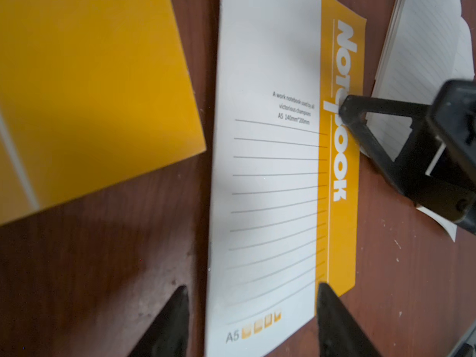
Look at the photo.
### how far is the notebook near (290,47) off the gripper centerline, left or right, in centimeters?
2.1 cm right

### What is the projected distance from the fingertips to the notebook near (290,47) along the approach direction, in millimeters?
roughly 100 mm

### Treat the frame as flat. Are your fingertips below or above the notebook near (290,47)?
below

